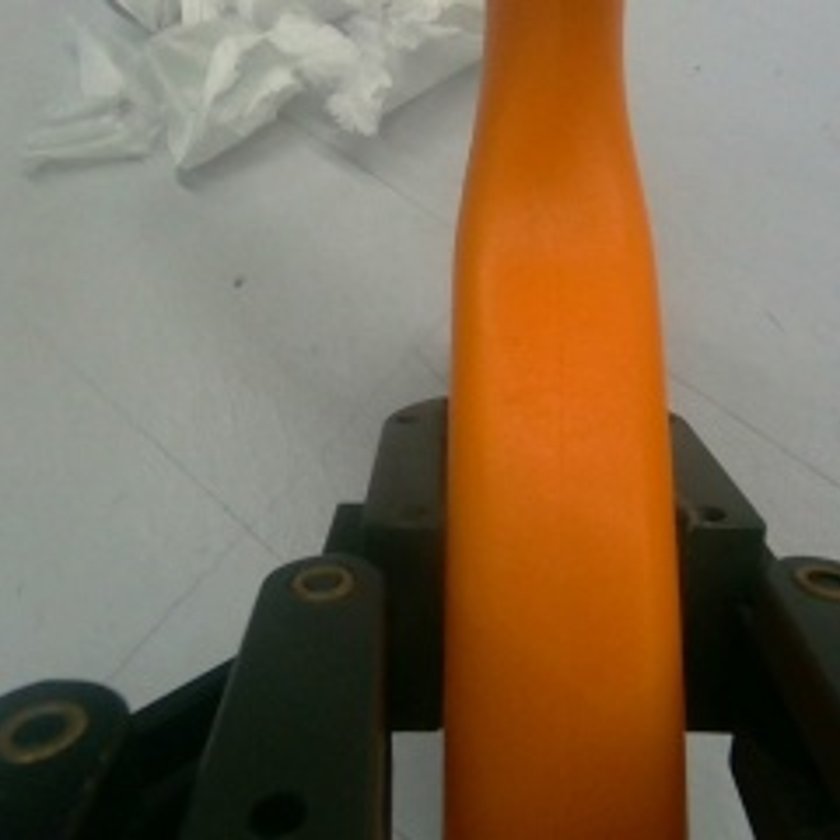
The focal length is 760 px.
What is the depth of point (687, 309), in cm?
18.8
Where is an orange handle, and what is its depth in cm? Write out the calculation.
Location: (561, 568)
Endpoints: (453, 420), (666, 420)
Span in the image = 666 − 453 = 213 px
Actual span ≈ 2.2 cm
Distance from the camera = focal length × actual span ÷ span in the image = 760 × 2.2 ÷ 213 = 7.8 cm
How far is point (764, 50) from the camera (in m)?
0.216
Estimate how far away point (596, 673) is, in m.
0.070
